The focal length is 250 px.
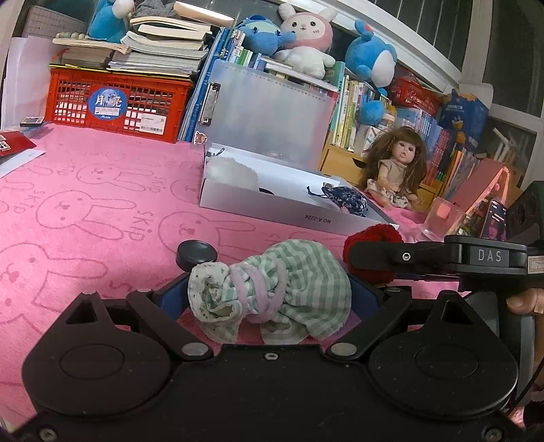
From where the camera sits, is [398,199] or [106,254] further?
[398,199]

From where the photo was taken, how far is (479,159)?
769 millimetres

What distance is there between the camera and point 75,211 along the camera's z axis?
197mm

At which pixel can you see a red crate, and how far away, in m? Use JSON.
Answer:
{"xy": [116, 102], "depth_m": 0.469}

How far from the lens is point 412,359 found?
0.050 meters

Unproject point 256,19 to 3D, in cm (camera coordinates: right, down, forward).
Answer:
(-4.2, -56.0, 57.4)

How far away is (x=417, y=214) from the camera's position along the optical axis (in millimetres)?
644

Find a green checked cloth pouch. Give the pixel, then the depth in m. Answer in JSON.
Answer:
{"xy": [292, 289], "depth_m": 0.131}

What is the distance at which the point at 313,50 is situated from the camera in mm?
619

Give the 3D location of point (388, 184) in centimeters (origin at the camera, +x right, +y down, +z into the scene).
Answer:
(29.1, -7.3, 57.8)

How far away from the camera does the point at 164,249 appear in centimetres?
20.4

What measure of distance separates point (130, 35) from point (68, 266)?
0.541 m

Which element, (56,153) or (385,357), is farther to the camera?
(56,153)

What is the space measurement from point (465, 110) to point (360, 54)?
1.617 ft

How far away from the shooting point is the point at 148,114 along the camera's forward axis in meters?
0.502

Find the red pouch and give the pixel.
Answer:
(372,238)

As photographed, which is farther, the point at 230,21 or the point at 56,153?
the point at 230,21

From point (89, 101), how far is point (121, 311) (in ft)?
1.999

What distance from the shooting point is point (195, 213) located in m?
0.278

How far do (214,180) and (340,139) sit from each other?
1.831ft

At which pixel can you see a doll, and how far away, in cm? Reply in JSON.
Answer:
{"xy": [396, 170], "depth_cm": 63.8}
